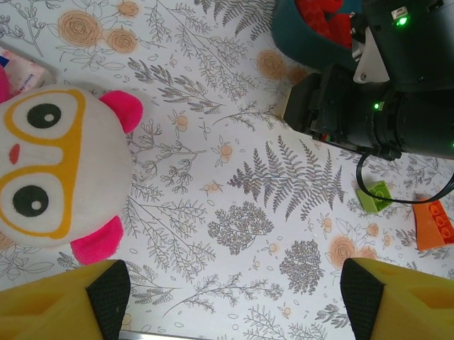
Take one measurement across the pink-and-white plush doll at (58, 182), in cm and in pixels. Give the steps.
True span ≈ 12.2 cm
Opposite edges: (48, 246), (75, 87)
Span in pixels = √((75 - 48)² + (246 - 87)²) = 161 px
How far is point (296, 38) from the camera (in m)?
0.304
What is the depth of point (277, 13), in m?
0.322
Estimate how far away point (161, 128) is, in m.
0.290
